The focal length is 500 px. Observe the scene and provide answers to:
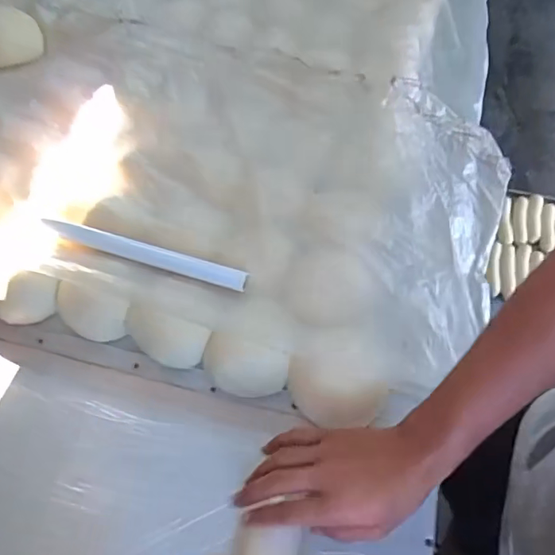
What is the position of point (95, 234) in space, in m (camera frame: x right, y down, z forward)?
(-0.207, -0.049, 0.574)

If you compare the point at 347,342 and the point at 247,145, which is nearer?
the point at 347,342

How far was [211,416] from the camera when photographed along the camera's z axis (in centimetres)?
53.8

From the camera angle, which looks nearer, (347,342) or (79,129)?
(347,342)

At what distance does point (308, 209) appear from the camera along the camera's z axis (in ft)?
2.027

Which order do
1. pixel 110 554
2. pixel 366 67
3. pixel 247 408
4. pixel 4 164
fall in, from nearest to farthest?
pixel 110 554
pixel 247 408
pixel 4 164
pixel 366 67

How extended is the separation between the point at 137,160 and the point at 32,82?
0.741 ft

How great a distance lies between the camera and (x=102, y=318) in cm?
55.9

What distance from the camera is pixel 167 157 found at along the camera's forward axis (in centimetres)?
64.6

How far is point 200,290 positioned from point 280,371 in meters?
0.122

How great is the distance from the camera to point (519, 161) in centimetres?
191.0

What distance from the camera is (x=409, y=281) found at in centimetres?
57.8

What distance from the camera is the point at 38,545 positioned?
474 mm

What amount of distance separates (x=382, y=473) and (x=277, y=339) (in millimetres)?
168

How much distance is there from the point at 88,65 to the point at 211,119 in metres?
0.211

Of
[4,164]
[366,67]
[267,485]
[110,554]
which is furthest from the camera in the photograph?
[366,67]

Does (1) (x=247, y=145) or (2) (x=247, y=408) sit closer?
(2) (x=247, y=408)

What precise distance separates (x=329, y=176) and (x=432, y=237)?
151mm

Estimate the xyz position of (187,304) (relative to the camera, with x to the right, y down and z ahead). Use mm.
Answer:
(-95, 28, 530)

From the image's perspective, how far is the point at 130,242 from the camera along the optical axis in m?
0.570

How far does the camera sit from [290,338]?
1.712 feet

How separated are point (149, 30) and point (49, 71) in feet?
0.519

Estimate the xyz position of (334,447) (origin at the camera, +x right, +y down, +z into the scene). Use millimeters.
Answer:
(49, 146, 434)
